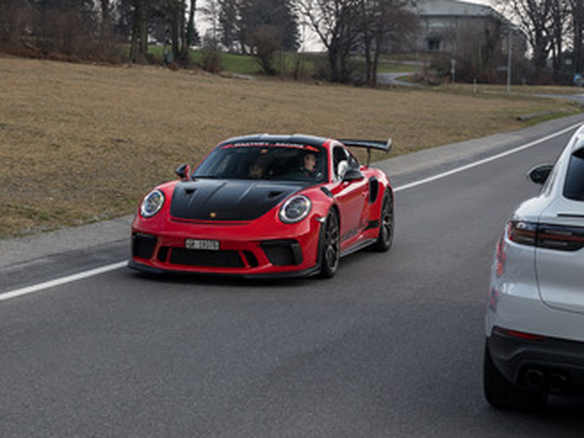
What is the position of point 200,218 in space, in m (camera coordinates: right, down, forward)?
(-0.84, -0.01, 9.26)

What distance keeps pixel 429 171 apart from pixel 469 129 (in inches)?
758

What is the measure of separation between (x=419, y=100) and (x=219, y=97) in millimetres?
23766

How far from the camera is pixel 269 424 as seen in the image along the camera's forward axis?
208 inches

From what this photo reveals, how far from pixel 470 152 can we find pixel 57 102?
12696 mm

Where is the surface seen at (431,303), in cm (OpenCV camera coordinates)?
(118, 71, 876)

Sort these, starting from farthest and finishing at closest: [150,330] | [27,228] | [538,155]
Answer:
[538,155]
[27,228]
[150,330]

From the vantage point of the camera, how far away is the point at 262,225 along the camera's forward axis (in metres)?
9.18

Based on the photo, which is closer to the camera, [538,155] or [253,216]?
[253,216]

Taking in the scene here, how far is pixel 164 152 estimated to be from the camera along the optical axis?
23259 millimetres

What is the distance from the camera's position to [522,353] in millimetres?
5180

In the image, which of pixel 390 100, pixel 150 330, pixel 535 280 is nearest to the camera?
pixel 535 280

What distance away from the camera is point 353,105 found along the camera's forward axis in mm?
50316

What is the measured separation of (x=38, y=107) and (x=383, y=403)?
2454 cm

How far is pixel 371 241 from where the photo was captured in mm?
11316

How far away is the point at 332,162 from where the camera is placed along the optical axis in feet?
35.0

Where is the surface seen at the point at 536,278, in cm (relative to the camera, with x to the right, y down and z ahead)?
(121, 29, 519)

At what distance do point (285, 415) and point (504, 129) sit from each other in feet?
131

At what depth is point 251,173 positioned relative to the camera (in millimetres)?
10467

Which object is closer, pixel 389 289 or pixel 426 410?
pixel 426 410

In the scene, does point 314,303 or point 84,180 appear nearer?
point 314,303

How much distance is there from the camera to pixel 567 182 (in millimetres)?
5494

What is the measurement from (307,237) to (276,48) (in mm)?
69607
